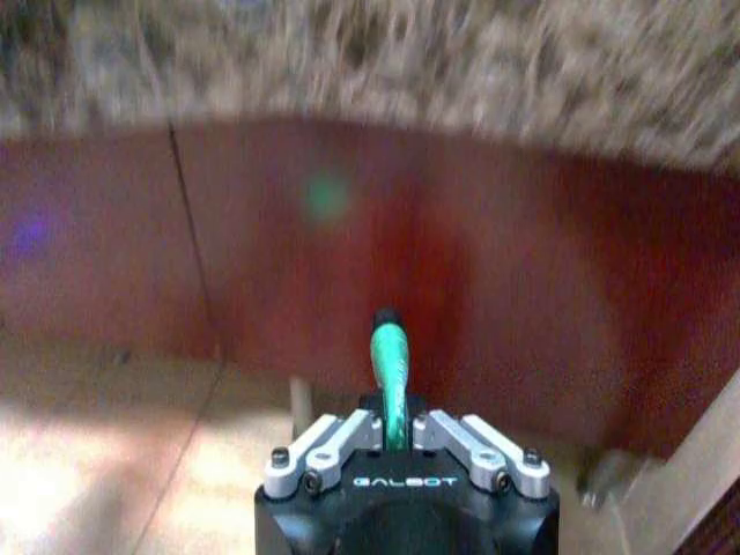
Of the point at [31, 368] and the point at [659, 412], the more distant from the viewpoint is the point at [31, 368].
The image puts the point at [208, 285] at a depth of 23in.
The image puts the point at [671, 519] at a depth of 24in.
The distance between the lens and the point at [37, 264] is 25in.
The point at [320, 355] sits 25in from the camera.
